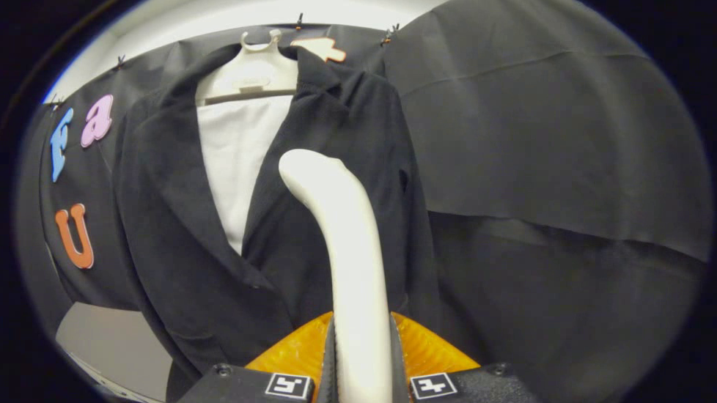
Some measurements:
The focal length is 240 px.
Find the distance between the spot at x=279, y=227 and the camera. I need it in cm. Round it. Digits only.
24

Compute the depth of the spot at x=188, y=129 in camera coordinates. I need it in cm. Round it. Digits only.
20

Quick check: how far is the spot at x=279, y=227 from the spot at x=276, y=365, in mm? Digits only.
184

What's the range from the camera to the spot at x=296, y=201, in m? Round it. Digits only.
0.25

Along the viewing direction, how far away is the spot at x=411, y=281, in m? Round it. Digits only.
0.31

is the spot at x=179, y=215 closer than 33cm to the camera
Yes.

